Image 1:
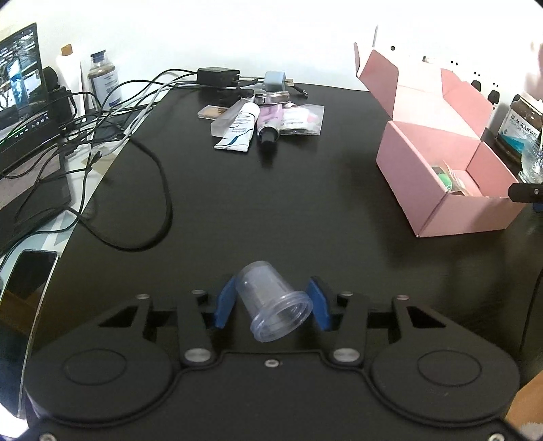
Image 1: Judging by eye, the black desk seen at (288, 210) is 0.22 metres from the camera.
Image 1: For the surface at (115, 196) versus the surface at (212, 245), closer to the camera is the surface at (212, 245).
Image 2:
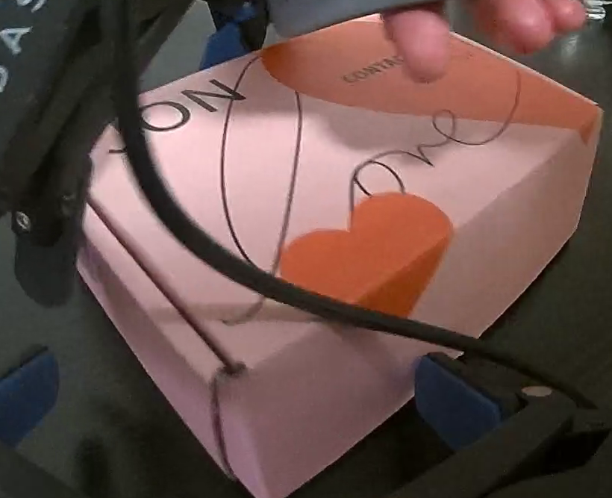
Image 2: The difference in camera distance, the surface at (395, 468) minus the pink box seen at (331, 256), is 0.02 metres.
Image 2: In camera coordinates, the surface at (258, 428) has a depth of 0.12 metres.
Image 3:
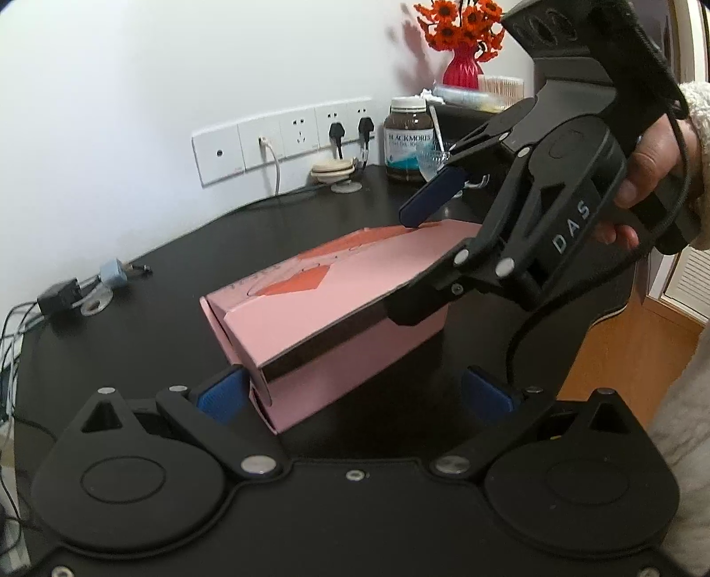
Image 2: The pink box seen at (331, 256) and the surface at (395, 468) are 0.07 metres apart.
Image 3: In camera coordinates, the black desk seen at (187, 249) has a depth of 0.47 metres.
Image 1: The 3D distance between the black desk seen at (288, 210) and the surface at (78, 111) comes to 0.52 metres.
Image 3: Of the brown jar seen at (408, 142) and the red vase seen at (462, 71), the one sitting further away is the red vase.
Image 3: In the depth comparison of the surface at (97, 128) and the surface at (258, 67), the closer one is the surface at (97, 128).
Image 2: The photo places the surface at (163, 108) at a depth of 0.18 metres.
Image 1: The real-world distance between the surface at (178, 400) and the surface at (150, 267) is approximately 0.15 metres.
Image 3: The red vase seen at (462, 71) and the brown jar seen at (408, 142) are 0.33 metres apart.
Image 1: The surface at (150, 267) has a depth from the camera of 0.17 metres.
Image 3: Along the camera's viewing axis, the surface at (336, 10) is 0.52 metres out.
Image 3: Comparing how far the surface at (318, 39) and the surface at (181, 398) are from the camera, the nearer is the surface at (181, 398).
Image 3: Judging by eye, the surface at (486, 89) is 0.57 metres from the camera.
